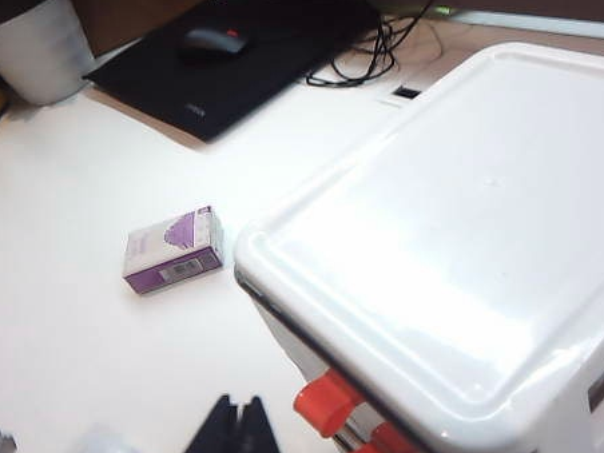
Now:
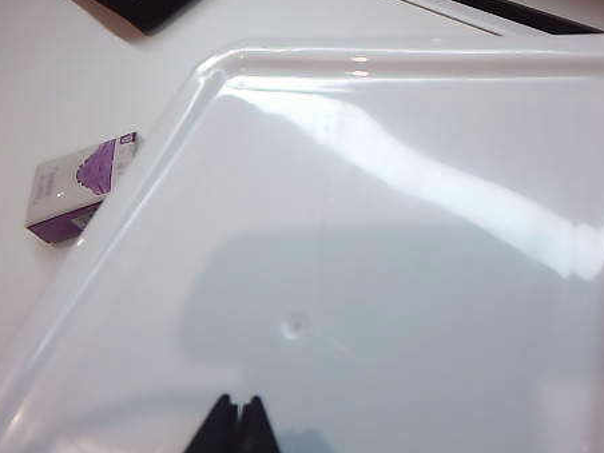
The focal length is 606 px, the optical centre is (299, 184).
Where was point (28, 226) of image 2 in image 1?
[125, 276]
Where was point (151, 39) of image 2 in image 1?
[211, 146]
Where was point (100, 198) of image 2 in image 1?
[186, 252]
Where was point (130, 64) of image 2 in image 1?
[195, 164]
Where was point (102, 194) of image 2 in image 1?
[187, 249]
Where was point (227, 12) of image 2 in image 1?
[274, 125]
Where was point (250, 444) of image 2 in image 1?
on the gripper
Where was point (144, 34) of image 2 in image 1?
[205, 142]
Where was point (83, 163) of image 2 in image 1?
[169, 229]
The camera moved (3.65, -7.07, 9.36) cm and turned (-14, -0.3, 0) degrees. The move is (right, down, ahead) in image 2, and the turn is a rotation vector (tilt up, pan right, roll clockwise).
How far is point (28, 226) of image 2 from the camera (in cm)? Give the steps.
In image 1: (125, 276)
Lens distortion: small
With the camera's turn undone = (125, 276) rotated by (14, 0.3, 0) degrees = (130, 127)
Parallax in x = 130 - 28 = 102 px
Pixels from centre = 130 - 299 = -169 px
Depth = (focal length * move right - pixels from centre * move ahead) / parallax = (606 * 3.65 - (-169) * 9.36) / 102 = (2211.9 - (-1581.84)) / 102 = 3793.74 / 102 = 37.2 cm
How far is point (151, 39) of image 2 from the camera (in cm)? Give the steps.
In image 1: (211, 146)
Lens distortion: small
With the camera's turn undone = (211, 146) rotated by (14, 0.3, 0) degrees = (210, -8)
Parallax in x = 210 - 151 = 59 px
Pixels from centre = 210 - 299 = -89 px
Depth = (focal length * move right - pixels from centre * move ahead) / parallax = (606 * 3.65 - (-89) * 9.36) / 59 = (2211.9 - (-833.04)) / 59 = 3044.94 / 59 = 51.6 cm
